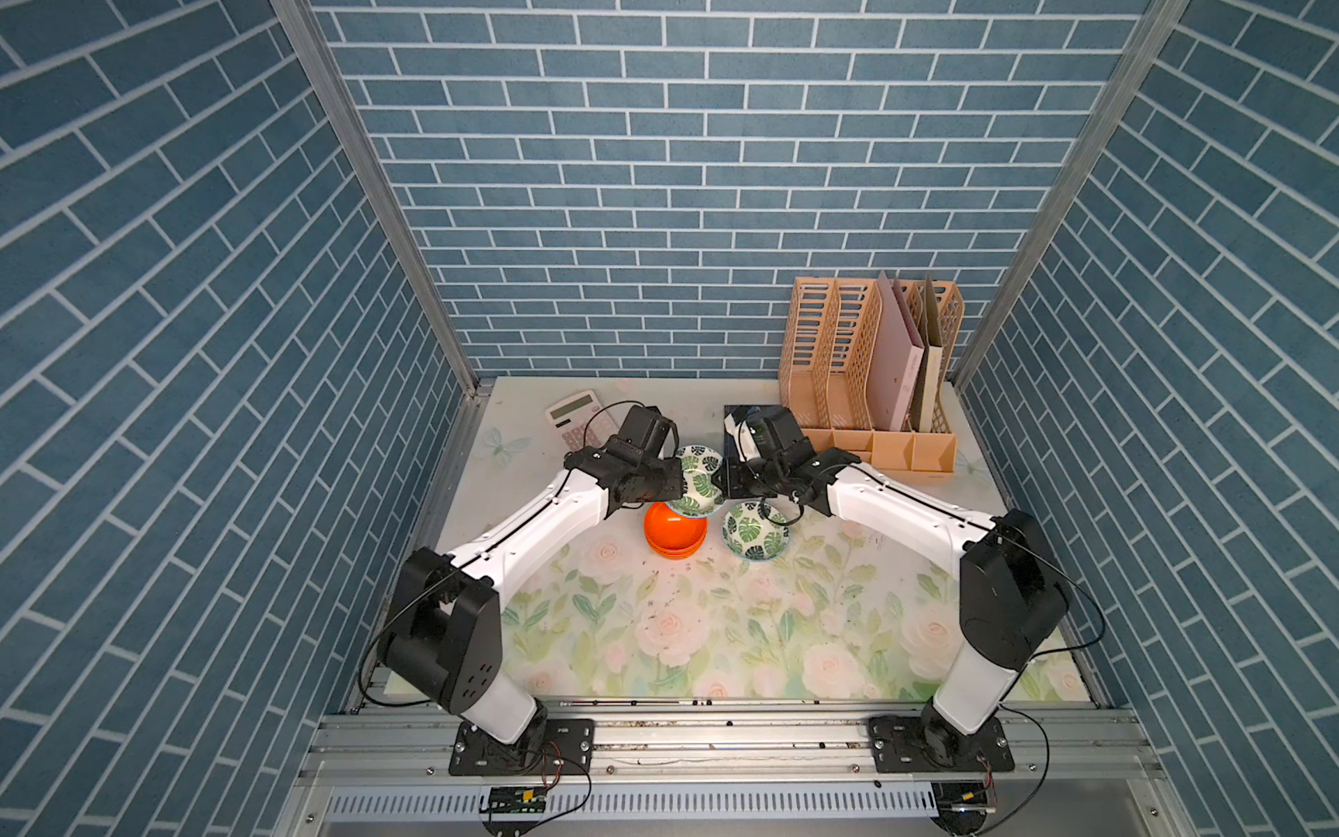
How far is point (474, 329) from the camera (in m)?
1.152
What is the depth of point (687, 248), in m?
1.002
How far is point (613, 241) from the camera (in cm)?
99.1
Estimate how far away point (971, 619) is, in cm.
50.4
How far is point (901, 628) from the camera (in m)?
0.871
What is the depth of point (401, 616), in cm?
42.7
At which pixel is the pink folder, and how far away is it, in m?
(897, 349), 0.899 m
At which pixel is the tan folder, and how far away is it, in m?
(930, 388), 0.948 m
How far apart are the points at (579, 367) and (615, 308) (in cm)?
20.3
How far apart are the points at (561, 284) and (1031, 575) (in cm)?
93.8
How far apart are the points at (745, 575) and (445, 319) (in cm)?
82.4
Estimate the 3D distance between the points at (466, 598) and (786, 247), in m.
0.840
